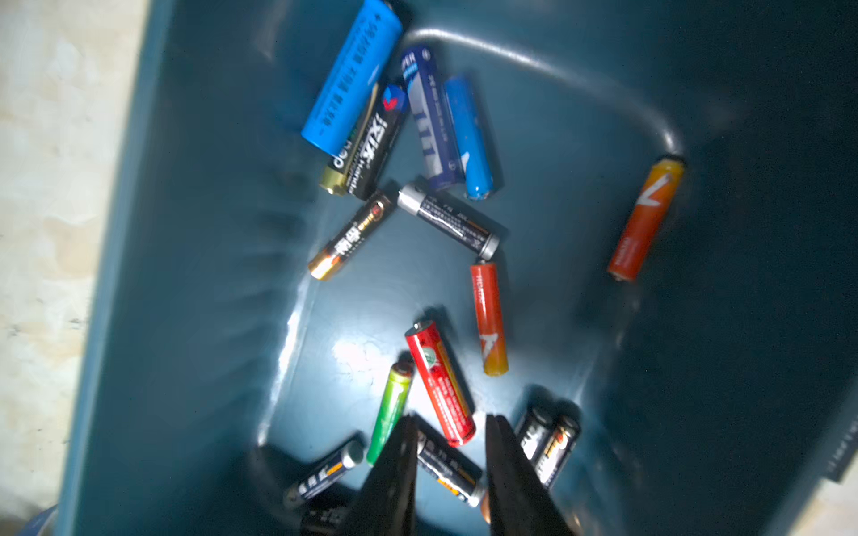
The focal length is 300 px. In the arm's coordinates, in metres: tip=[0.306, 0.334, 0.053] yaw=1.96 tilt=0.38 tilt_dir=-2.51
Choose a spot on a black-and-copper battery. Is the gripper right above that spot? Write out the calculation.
Black-and-copper battery: pixel (329, 261)
Going straight down, the gripper lands at: (455, 392)
Gap right in the picture ≈ -0.053 m
Gap up in the picture ≈ 0.049 m
Picture right, in the arm's axes = (cos(yaw), sin(yaw)) = (cos(1.96), sin(1.96)) = (-0.379, 0.925)
Picture up, in the arm's axes = (-sin(yaw), cos(yaw)) = (-0.925, -0.379)
Move = gap right * picture right + gap up * picture up = -0.053 * (-0.379, 0.925) + 0.049 * (-0.925, -0.379) = (-0.025, -0.068) m
New position = tip + move = (0.306, 0.334) + (-0.025, -0.068) = (0.281, 0.266) m
Length of the move = sqrt((-0.025)^2 + (-0.068)^2) = 0.072 m
Lined up (within 0.02 m)? 0.072 >= 0.02, so no
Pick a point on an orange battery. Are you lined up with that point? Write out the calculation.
Orange battery: pixel (668, 170)
Going straight down, the gripper lands at: (455, 392)
Gap right in the picture ≈ 0.076 m
Gap up in the picture ≈ 0.081 m
Picture right, in the arm's axes = (cos(yaw), sin(yaw)) = (cos(1.96), sin(1.96)) = (-0.379, 0.925)
Picture up, in the arm's axes = (-sin(yaw), cos(yaw)) = (-0.925, -0.379)
Move = gap right * picture right + gap up * picture up = 0.076 * (-0.379, 0.925) + 0.081 * (-0.925, -0.379) = (-0.104, 0.040) m
New position = tip + move = (0.306, 0.334) + (-0.104, 0.040) = (0.202, 0.374) m
Length of the move = sqrt((-0.104)^2 + 0.040^2) = 0.111 m
Lined up (within 0.02 m)? 0.111 >= 0.02, so no
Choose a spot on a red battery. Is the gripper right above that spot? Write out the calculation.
Red battery: pixel (430, 356)
Going straight down, the gripper lands at: (455, 392)
Gap right in the picture ≈ -0.010 m
Gap up in the picture ≈ 0.014 m
Picture right, in the arm's axes = (cos(yaw), sin(yaw)) = (cos(1.96), sin(1.96)) = (-0.379, 0.925)
Picture up, in the arm's axes = (-sin(yaw), cos(yaw)) = (-0.925, -0.379)
Move = gap right * picture right + gap up * picture up = -0.010 * (-0.379, 0.925) + 0.014 * (-0.925, -0.379) = (-0.009, -0.015) m
New position = tip + move = (0.306, 0.334) + (-0.009, -0.015) = (0.297, 0.319) m
Length of the move = sqrt((-0.009)^2 + (-0.015)^2) = 0.017 m
Lined up (within 0.02 m)? 0.017 < 0.02, so yes
